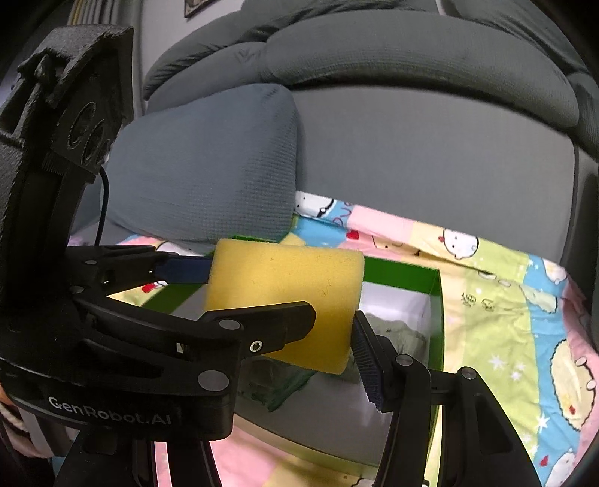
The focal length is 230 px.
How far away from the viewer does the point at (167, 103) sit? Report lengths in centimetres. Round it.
~59cm
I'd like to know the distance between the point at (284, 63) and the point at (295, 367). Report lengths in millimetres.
~537mm
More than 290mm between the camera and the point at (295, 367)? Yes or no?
no
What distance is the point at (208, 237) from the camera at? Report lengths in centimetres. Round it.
~37cm
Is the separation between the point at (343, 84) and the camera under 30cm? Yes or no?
no
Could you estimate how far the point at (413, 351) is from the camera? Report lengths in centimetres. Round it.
~18cm
